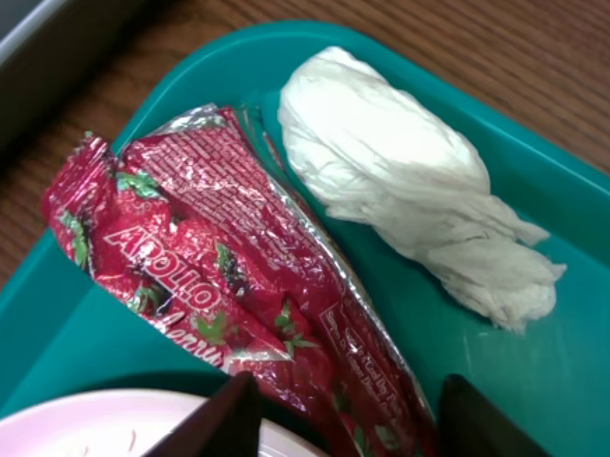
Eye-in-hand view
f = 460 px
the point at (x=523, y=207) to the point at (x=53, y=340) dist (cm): 15.3
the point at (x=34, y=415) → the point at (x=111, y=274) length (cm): 4.3
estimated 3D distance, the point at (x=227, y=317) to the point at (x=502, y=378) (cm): 7.8
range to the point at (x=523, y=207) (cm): 12.6
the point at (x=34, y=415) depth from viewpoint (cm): 12.7
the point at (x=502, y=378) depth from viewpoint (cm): 12.2
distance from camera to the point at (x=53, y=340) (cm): 15.4
